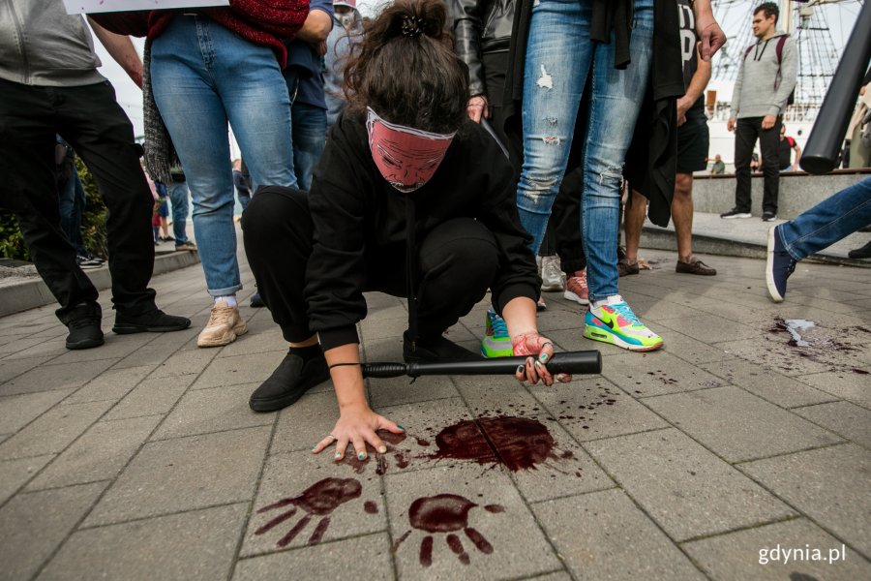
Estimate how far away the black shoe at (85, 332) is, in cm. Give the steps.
Edges: (66, 338), (104, 338)
Physical span parallel to the image plane ≈ 20.0 cm
Span in the image = 104 − 66 = 38 px
Focal length ≈ 480 px
Depth = focal length × physical span ÷ span in the image = 480 × 20.0 ÷ 38 = 252.6 cm
